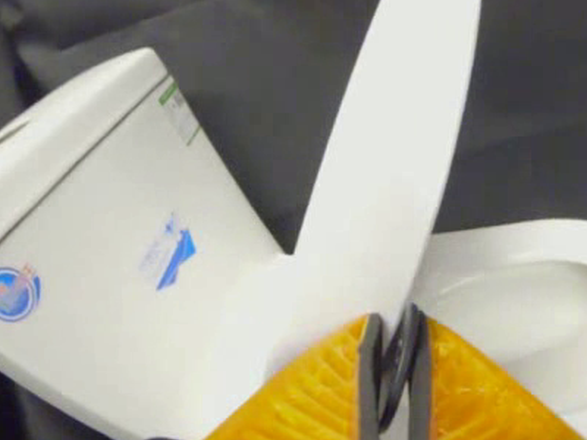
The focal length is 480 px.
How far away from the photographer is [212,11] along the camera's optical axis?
56.6 cm

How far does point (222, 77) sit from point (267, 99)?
0.07 metres

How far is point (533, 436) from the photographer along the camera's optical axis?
8.0cm

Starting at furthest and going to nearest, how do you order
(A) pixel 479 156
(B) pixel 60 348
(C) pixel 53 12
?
(A) pixel 479 156
(C) pixel 53 12
(B) pixel 60 348

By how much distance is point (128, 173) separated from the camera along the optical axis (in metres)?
0.40

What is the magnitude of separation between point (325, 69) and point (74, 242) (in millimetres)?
434

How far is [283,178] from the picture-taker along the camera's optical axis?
2.426 feet

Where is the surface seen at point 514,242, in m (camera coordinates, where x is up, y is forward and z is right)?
(-0.032, 0.452, 0.221)

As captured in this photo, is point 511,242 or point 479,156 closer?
point 511,242

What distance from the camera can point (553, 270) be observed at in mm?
430

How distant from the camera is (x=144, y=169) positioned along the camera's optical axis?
1.365 ft

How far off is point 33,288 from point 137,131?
19.3 cm

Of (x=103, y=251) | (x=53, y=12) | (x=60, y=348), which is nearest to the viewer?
(x=60, y=348)

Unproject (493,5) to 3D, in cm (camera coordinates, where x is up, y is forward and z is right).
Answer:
(33.1, 54.5, 26.2)

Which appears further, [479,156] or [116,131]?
[479,156]

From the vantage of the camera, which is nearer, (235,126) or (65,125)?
(65,125)

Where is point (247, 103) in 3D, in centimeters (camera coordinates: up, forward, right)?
(18.4, 65.6, -6.9)

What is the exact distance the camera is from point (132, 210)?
0.40 m

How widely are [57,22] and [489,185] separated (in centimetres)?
73.4

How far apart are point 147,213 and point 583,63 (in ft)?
2.13

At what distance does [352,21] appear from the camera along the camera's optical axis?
57.1 centimetres

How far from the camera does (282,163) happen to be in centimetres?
72.3

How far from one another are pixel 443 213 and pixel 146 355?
1.918ft
